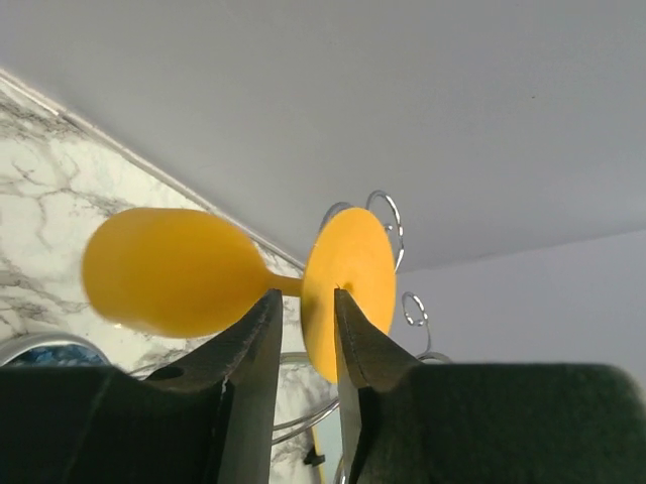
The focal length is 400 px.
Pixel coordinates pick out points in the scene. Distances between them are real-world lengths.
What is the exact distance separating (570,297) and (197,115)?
898mm

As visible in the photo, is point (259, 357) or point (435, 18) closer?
point (259, 357)

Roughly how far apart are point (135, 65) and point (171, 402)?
447mm

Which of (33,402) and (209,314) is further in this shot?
(209,314)

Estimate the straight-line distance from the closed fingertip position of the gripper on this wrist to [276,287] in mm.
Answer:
22

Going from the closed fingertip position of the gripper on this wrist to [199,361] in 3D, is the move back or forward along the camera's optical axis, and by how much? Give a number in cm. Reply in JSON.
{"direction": "back", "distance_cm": 6.8}

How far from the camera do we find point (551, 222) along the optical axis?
0.816 meters

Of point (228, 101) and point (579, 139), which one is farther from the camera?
point (579, 139)

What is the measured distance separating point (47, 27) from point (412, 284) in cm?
93.6

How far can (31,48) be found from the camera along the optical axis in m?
0.380

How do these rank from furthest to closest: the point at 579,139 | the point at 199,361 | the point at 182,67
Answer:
the point at 579,139, the point at 182,67, the point at 199,361

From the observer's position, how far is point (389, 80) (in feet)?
1.416

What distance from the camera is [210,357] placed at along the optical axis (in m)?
0.083

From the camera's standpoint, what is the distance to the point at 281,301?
14.3 centimetres

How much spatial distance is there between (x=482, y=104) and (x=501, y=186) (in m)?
0.231

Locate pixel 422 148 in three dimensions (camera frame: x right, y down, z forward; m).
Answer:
(0.135, -0.138, 0.553)

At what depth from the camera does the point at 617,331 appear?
2.826 ft

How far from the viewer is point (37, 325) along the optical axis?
0.370 meters

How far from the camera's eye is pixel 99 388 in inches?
1.41

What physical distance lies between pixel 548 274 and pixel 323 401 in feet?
2.033

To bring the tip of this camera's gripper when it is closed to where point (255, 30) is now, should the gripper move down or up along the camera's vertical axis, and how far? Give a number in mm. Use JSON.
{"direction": "up", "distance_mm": 222}

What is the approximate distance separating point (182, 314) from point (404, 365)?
0.354 feet

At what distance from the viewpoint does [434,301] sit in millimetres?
1056

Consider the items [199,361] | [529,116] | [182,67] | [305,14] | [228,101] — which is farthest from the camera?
[529,116]

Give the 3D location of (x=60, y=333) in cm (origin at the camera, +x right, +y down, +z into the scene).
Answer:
(-25.8, 8.4, 37.9)

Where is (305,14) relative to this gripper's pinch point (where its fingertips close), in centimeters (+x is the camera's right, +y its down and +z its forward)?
(-1.2, -23.0, 20.8)

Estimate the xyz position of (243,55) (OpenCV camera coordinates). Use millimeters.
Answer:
(-83, -193, 396)
